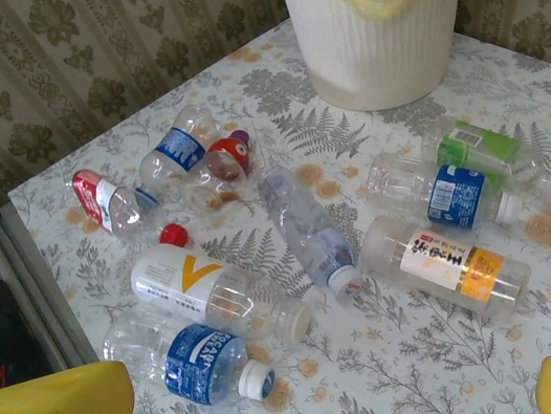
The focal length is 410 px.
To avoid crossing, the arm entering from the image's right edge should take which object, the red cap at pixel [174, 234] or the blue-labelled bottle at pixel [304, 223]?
the blue-labelled bottle
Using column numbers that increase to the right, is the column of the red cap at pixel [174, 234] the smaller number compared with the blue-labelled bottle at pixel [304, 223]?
yes
